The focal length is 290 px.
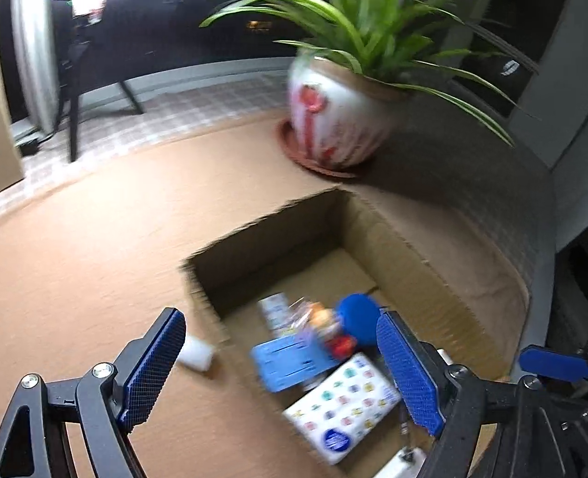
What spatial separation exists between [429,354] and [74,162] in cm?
41.8

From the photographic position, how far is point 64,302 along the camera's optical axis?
18.9 centimetres

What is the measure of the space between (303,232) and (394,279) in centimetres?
9.9

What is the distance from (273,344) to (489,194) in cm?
54.8

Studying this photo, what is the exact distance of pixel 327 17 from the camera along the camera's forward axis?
7.47 inches

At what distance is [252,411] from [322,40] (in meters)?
0.375

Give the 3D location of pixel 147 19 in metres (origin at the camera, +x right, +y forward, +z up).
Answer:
(-0.250, 0.335, 0.383)

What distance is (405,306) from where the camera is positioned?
0.259m

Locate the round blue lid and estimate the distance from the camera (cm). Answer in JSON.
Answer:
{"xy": [359, 318], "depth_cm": 23.2}

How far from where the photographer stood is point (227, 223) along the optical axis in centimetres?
28.7

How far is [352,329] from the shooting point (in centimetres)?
22.5

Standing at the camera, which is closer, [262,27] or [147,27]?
[147,27]

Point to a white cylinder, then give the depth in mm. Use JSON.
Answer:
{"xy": [197, 353], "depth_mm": 193}

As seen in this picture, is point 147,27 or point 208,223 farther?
point 147,27

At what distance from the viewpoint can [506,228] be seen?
0.438 metres

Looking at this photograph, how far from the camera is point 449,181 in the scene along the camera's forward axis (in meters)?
0.465

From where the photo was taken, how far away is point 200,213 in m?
0.287

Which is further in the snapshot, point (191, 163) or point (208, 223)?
point (191, 163)

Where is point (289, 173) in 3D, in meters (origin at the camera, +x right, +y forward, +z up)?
(-0.006, 0.358, 0.083)
